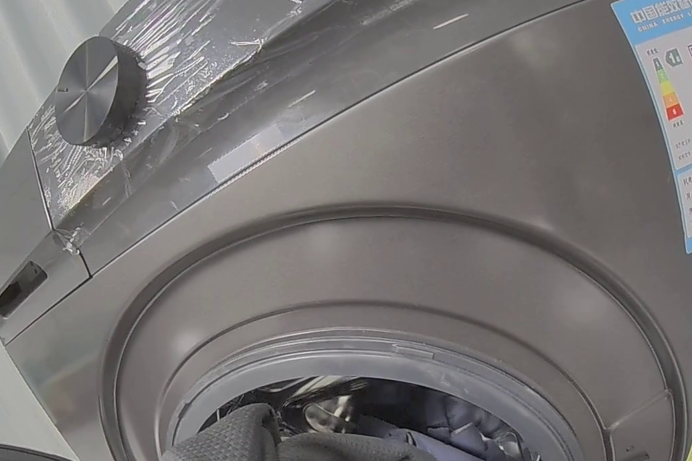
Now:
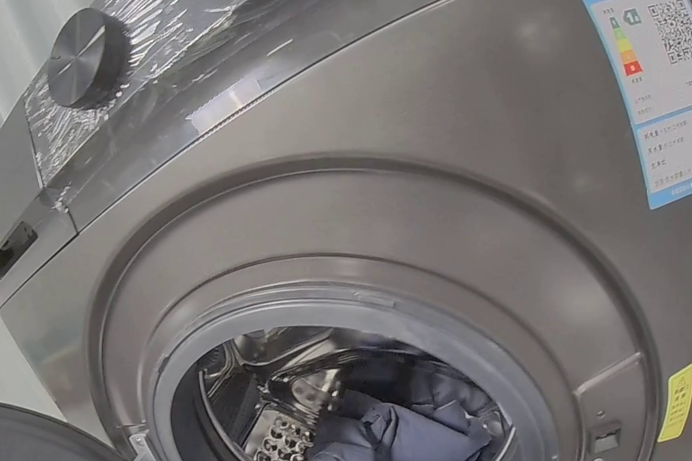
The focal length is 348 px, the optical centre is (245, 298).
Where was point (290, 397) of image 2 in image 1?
[302, 422]
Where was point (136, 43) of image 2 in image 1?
[153, 77]
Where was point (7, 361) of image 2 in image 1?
[13, 391]
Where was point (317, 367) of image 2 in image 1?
[330, 394]
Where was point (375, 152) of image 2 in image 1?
[412, 200]
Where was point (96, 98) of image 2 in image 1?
[110, 136]
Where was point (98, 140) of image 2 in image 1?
[112, 180]
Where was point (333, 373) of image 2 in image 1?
[346, 398]
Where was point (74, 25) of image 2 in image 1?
[83, 55]
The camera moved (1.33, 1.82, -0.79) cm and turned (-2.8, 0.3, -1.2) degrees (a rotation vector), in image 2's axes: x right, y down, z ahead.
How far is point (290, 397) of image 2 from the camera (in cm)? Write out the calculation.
Same point in image 1: (302, 422)
Lens distortion: small
Corrected for the turn = (302, 422) rotated by (2.8, -0.3, 1.2) degrees = (297, 404)
Shift in x = 297 − 290 = 7 px, too small to triangulate
Depth by eye ≈ 62.0 cm
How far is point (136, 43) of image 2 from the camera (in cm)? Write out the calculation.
Same point in image 1: (153, 77)
Lens distortion: too large to triangulate
Depth by eye ≈ 15.5 cm
